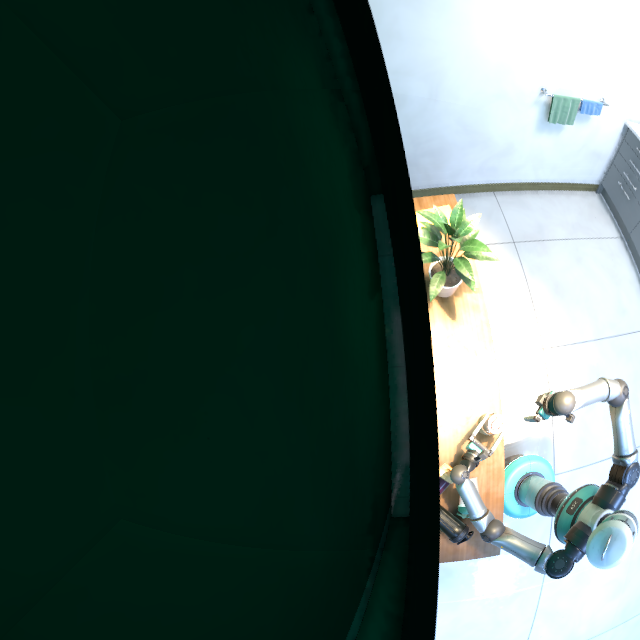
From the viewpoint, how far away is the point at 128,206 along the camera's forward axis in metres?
0.12

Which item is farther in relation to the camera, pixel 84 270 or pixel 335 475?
pixel 335 475

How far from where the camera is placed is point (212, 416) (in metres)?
0.17

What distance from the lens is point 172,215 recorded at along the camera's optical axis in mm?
152

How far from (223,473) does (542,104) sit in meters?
2.47

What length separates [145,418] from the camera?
120 millimetres

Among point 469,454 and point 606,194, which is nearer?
point 469,454

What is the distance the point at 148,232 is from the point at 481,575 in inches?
92.21

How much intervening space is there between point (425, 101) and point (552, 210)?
1.50 metres

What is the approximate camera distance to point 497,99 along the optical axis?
1296 millimetres

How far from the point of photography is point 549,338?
161.6 cm

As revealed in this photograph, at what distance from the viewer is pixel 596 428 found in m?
1.29

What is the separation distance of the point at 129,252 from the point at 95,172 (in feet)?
0.14

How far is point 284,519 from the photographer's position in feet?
0.79

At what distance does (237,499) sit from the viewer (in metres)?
0.18

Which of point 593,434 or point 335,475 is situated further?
point 593,434

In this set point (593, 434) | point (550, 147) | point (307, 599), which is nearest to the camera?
point (307, 599)

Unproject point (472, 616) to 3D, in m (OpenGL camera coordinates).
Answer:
(1.051, -2.043, -1.077)

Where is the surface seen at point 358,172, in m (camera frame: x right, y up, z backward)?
(0.226, 0.867, -1.574)

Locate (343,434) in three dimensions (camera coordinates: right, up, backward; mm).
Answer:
(43, -208, -506)

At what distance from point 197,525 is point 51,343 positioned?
129mm

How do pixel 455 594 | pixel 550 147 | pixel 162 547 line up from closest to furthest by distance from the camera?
pixel 162 547 < pixel 455 594 < pixel 550 147

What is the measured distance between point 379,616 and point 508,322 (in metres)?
1.87
